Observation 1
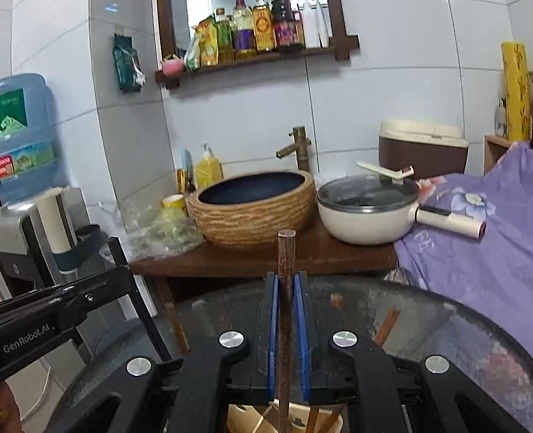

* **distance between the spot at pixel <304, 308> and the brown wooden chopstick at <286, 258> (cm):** 2.8
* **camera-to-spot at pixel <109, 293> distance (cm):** 15.8
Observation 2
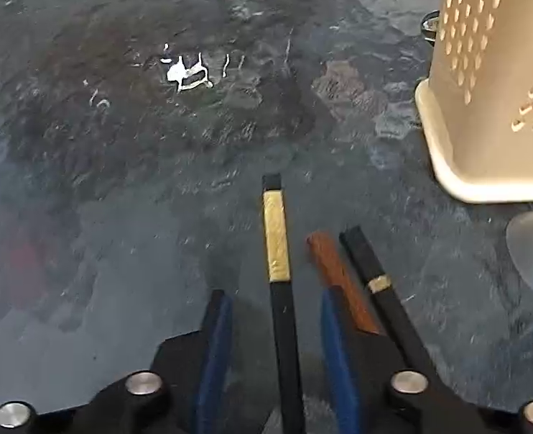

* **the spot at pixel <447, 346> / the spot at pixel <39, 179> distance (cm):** 16.5
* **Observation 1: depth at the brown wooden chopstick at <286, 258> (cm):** 12.1
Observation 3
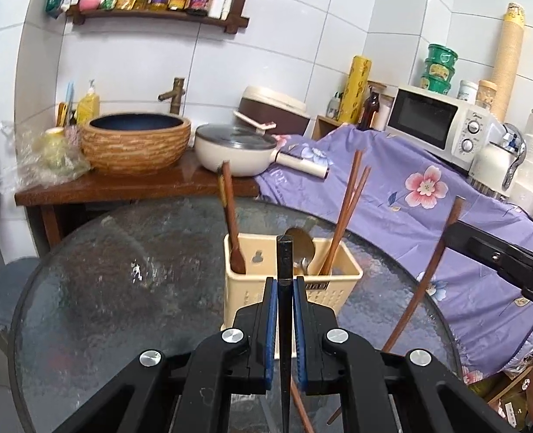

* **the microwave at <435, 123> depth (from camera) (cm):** 83.3
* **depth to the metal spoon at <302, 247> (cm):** 29.7
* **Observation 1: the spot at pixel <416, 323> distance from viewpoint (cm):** 45.9
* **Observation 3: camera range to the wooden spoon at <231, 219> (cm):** 27.2
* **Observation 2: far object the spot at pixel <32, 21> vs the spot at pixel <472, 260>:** spot at pixel <32, 21>
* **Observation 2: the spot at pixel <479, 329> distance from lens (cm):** 12.5
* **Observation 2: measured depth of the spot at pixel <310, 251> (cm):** 14.4
